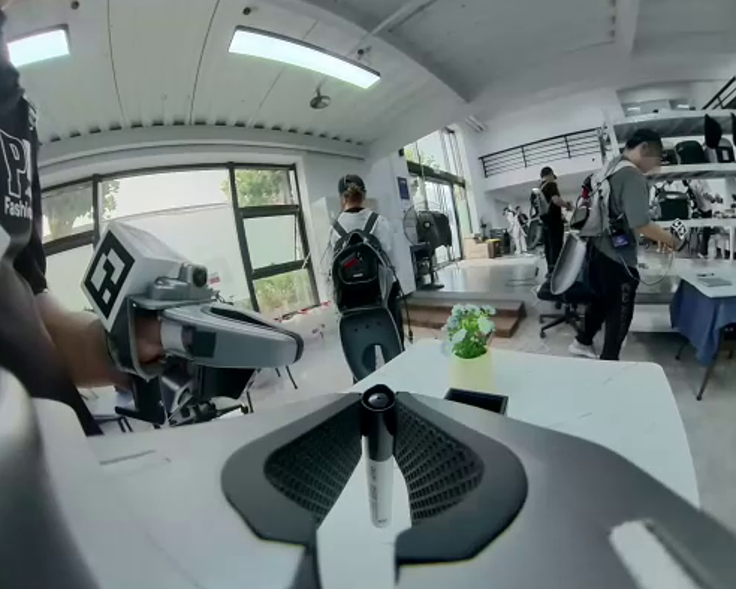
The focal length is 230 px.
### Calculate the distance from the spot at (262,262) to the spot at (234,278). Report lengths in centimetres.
Roughly 44.4cm.

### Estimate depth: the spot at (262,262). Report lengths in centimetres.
Roughly 294.0cm.

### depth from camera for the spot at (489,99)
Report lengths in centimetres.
Roughly 189.0cm.

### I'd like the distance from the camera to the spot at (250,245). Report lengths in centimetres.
Roughly 279.9cm.

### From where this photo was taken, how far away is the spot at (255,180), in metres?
Roughly 2.764m.

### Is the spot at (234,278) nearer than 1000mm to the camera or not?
No.

